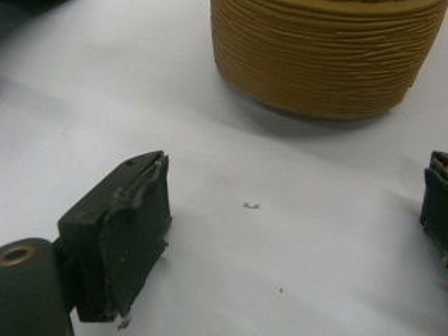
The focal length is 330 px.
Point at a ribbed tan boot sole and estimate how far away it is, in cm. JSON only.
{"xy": [324, 32], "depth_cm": 9.5}
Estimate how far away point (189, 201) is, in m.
0.11
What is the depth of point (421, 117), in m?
0.13
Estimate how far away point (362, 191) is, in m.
0.11
